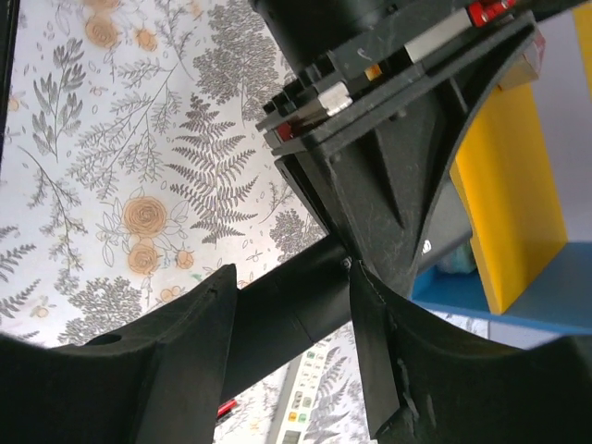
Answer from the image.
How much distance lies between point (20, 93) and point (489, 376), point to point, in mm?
384 mm
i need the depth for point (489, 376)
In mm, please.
46 mm
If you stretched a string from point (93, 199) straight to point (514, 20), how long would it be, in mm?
332 mm
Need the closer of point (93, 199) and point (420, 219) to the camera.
point (420, 219)
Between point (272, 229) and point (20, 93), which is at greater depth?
point (272, 229)
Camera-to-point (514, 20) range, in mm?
127 mm
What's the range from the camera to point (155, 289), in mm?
352 mm
